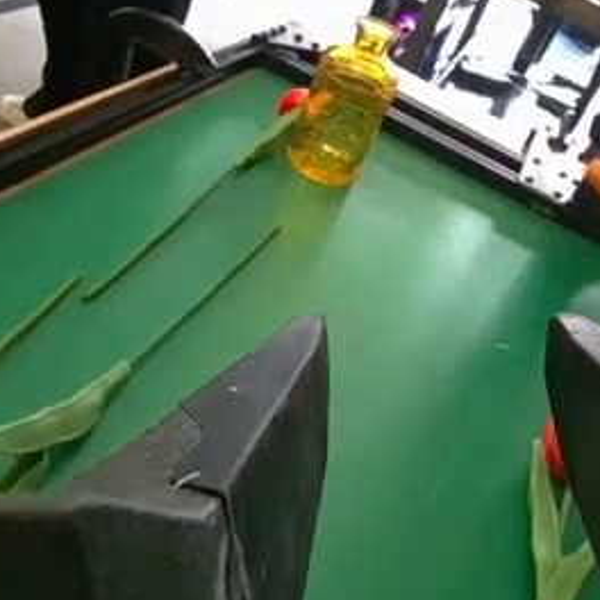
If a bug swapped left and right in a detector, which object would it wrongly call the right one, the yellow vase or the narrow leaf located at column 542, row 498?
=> the yellow vase
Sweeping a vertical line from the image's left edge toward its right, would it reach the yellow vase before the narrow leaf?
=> yes
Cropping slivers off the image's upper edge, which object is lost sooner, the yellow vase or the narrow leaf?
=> the yellow vase
